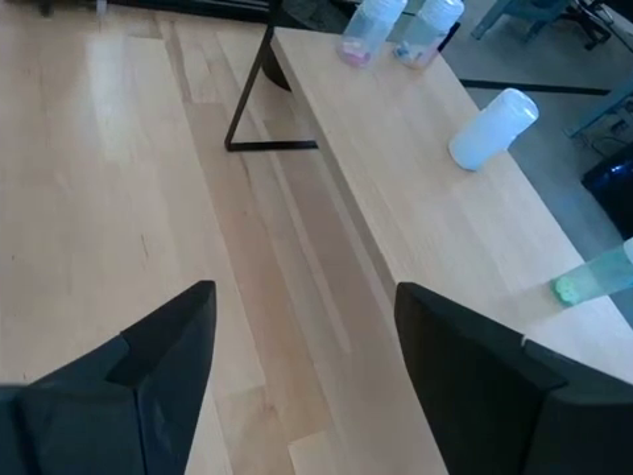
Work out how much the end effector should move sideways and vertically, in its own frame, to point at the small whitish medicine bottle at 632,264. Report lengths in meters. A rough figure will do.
0.22 m to the right, then 0.06 m down
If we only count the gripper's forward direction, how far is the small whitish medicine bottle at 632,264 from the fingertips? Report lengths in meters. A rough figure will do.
0.15 m
